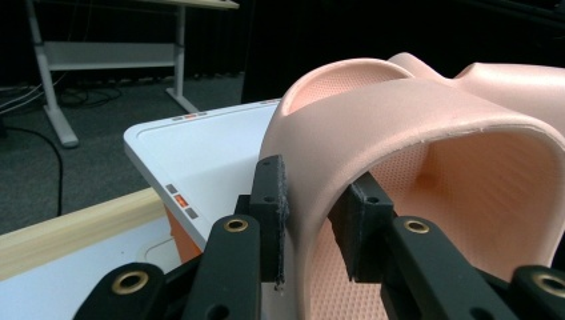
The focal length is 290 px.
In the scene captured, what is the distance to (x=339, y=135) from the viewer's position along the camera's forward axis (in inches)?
3.63

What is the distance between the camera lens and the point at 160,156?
0.222m

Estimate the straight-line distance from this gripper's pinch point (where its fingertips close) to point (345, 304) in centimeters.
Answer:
5.3

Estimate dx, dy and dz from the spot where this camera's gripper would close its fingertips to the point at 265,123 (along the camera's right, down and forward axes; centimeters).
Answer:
(-2.7, -4.6, 19.1)

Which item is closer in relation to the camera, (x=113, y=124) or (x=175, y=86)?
(x=113, y=124)

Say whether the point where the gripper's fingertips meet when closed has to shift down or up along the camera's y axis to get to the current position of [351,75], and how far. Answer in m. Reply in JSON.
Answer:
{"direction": "up", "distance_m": 0.060}

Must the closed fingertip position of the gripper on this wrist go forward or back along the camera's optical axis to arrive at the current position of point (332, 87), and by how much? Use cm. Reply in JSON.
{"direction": "forward", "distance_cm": 6.2}

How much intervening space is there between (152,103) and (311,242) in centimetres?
214.4

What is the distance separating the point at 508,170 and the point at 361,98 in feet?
0.275

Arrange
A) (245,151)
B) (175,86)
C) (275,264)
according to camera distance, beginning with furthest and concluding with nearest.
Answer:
(175,86), (245,151), (275,264)

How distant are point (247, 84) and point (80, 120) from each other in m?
0.974

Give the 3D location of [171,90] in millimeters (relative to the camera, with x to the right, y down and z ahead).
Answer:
(-829, -524, 2150)

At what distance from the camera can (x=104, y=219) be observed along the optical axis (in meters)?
0.387

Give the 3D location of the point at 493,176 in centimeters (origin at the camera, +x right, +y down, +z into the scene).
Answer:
(10.6, 0.8, 14.5)

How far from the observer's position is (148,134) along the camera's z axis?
0.245m

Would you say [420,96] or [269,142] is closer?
[420,96]

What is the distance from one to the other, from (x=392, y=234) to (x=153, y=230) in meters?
0.358

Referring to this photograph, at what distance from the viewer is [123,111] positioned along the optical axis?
1.819 m

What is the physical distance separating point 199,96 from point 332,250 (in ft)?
7.529

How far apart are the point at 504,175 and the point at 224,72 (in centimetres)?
270.1

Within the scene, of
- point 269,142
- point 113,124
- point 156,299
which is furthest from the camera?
point 113,124

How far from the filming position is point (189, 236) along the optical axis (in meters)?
0.185

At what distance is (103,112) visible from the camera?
1756mm

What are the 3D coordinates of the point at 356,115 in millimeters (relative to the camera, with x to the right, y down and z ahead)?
(25, -15, 96)

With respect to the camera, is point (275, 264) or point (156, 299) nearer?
point (156, 299)

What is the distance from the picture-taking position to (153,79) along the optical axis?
2.254 metres

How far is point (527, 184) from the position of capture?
0.123 m
